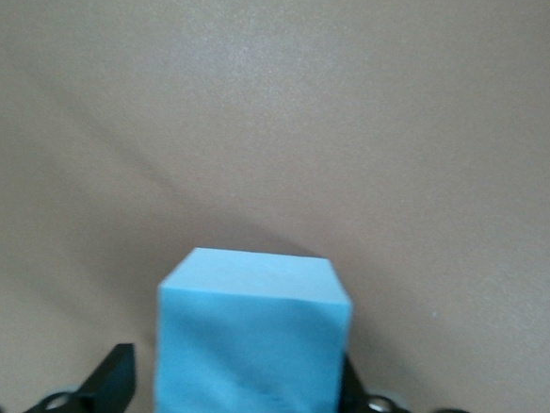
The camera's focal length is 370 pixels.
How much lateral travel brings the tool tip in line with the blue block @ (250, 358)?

Right: 0.8 centimeters.

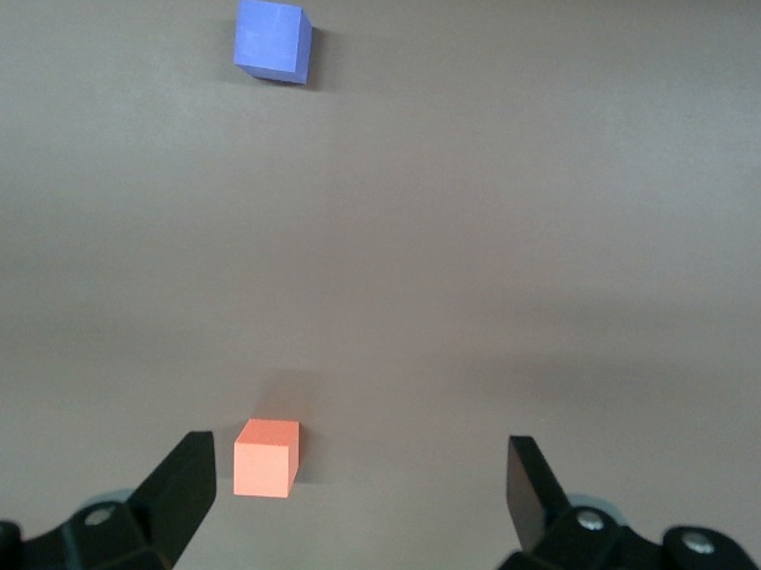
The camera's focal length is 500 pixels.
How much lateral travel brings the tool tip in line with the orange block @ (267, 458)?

Left: 13.0 centimeters.

